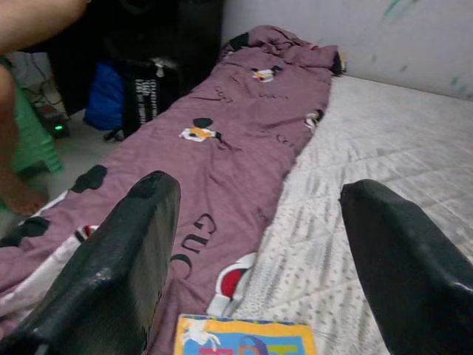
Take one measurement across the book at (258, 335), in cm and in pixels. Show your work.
True size ≈ 18.6 cm
Endpoints: (177, 335), (312, 335)
Size in pixels = 312 - 177 = 135 px
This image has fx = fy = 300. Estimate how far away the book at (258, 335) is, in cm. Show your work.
Distance from the camera = focal length * true size / size in pixels = 300 * 18.6 / 135 = 41.3 cm
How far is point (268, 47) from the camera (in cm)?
125.9
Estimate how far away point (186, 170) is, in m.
0.668
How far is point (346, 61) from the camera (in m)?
1.284
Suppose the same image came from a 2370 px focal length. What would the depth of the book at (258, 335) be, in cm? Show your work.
Distance from the camera = focal length * true size / size in pixels = 2370 * 18.6 / 135 = 326.5 cm
